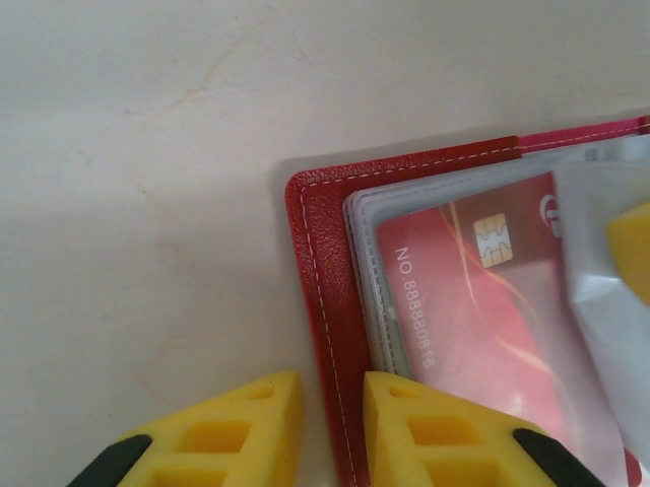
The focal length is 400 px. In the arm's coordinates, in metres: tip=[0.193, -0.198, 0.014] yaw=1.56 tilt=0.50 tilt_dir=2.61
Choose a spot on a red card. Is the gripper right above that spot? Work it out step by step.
Red card: at (457, 304)
Going straight down, the gripper lands at: (332, 391)
Error right in the picture ≈ 0.026 m
Error up in the picture ≈ 0.020 m
Picture right, in the arm's axes = (cos(yaw), sin(yaw)) = (cos(1.56), sin(1.56)) = (0.011, 1.000)
Picture up, in the arm's axes = (-sin(yaw), cos(yaw)) = (-1.000, 0.011)
Move = error right × picture right + error up × picture up = 0.026 × (0.011, 1.000) + 0.020 × (-1.000, 0.011) = (-0.020, 0.026) m
Goal = tip + move = (0.193, -0.198) + (-0.020, 0.026) = (0.173, -0.172) m
Length of the move = √((-0.020)² + 0.026²) = 0.033 m
Lined up (within 0.02 m)? 0.033 ≥ 0.02, so no
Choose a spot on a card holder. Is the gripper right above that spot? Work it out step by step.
Card holder: at (315, 233)
Going straight down, the gripper lands at: (332, 391)
Error right in the picture ≈ -0.004 m
Error up in the picture ≈ 0.037 m
Picture right, in the arm's axes = (cos(yaw), sin(yaw)) = (cos(1.56), sin(1.56)) = (0.011, 1.000)
Picture up, in the arm's axes = (-sin(yaw), cos(yaw)) = (-1.000, 0.011)
Move = error right × picture right + error up × picture up = -0.004 × (0.011, 1.000) + 0.037 × (-1.000, 0.011) = (-0.037, -0.004) m
Goal = tip + move = (0.193, -0.198) + (-0.037, -0.004) = (0.156, -0.202) m
Length of the move = √((-0.037)² + (-0.004)²) = 0.037 m
Lined up (within 0.02 m)? 0.037 ≥ 0.02, so no
